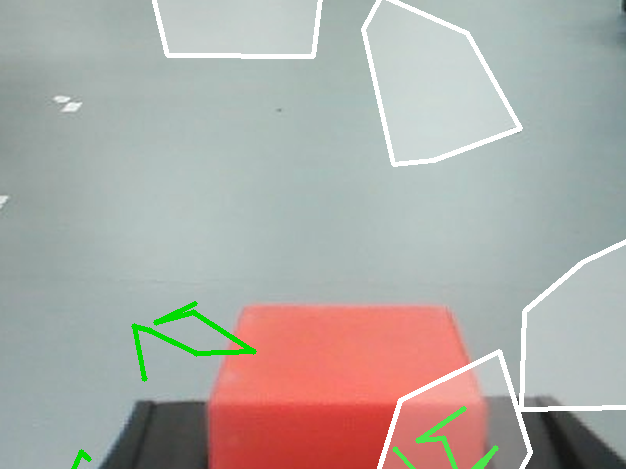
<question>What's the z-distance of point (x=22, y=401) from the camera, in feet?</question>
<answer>4.7 ft</answer>
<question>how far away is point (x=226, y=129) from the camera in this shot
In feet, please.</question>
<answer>7.6 ft</answer>
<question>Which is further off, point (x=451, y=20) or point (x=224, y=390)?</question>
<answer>point (x=451, y=20)</answer>
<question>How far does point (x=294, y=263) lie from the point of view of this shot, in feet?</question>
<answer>5.7 ft</answer>
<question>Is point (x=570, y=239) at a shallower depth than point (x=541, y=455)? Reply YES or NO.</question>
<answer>NO</answer>
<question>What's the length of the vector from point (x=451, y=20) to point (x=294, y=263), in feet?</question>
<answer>5.3 ft</answer>
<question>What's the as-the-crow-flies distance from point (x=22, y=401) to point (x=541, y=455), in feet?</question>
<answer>4.9 ft</answer>
